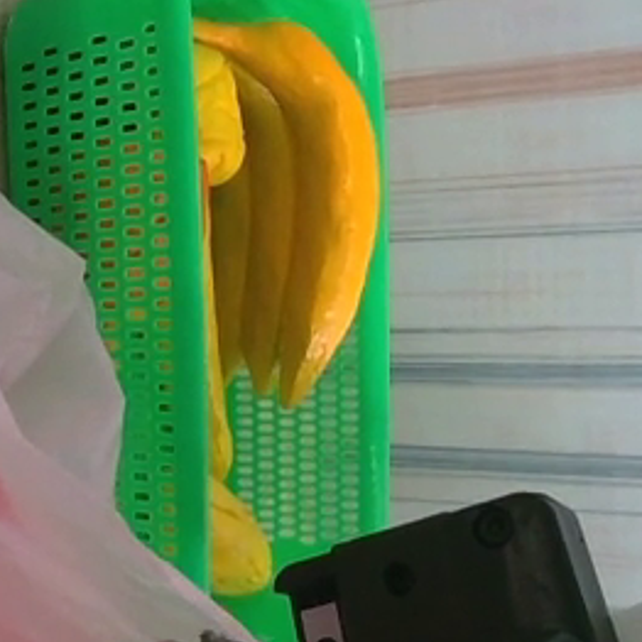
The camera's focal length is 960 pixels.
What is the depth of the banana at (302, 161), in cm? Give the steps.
Physical size ≈ 15.5 cm
Edges: (269, 22), (345, 337)
Apparent size = sqrt((345 - 269)^2 + (337 - 22)^2) = 324 px
Distance = focal length * physical size / apparent size = 960 * 15.5 / 324 = 45.9 cm
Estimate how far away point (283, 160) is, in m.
0.47
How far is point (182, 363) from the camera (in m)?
0.32
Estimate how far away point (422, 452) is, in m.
0.78
